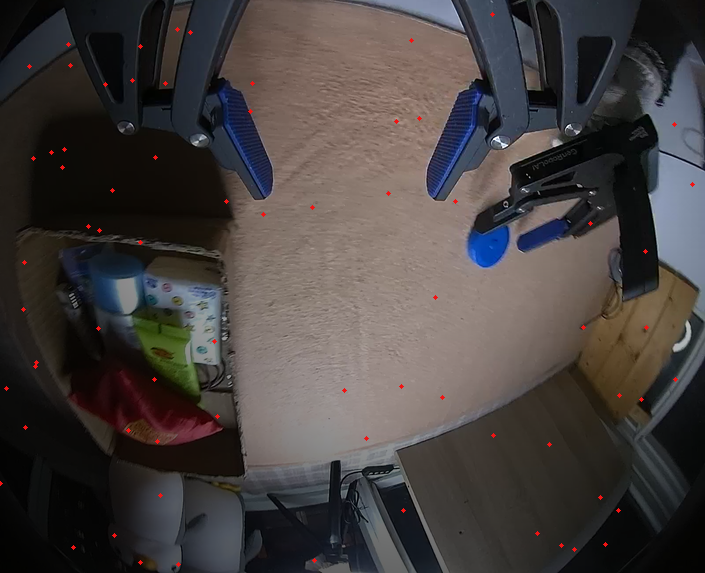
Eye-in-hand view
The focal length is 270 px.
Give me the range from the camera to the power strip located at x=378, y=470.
about 41.7 cm
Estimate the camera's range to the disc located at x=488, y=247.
about 23.6 cm
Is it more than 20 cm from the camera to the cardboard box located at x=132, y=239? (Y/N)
N
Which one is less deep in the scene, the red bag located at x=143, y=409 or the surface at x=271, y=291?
the red bag located at x=143, y=409
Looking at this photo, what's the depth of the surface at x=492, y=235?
about 23.2 cm
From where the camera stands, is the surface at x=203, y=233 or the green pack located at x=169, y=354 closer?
the surface at x=203, y=233
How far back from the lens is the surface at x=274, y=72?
about 13.5 cm
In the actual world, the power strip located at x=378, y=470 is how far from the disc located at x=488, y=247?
about 45.5 cm
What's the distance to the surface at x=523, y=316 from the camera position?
about 33.4 cm
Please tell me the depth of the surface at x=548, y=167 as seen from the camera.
about 13.1 cm
